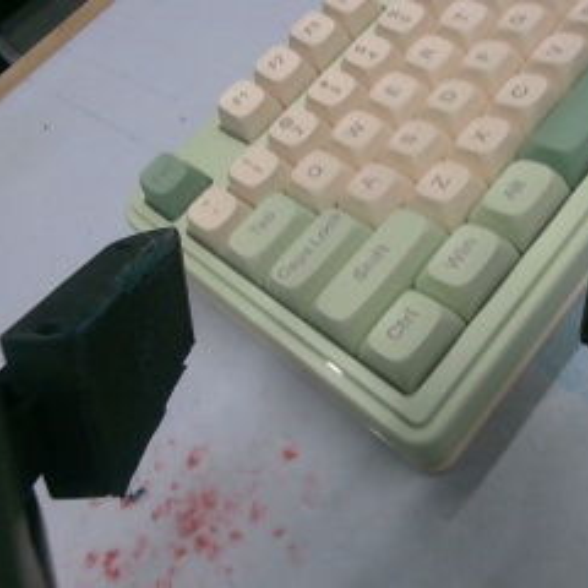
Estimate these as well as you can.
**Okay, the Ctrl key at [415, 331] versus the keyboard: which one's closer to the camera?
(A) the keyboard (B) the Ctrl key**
(B) the Ctrl key

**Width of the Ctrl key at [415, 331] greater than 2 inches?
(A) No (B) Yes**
(A) No

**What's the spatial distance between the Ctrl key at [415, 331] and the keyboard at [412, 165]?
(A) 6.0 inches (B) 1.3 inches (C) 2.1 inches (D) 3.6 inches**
(C) 2.1 inches

